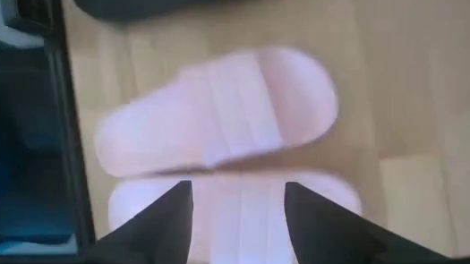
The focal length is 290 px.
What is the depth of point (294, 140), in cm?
29.6
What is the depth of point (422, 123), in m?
0.258
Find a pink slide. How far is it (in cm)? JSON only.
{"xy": [246, 106], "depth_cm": 30.9}
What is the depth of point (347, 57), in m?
0.275
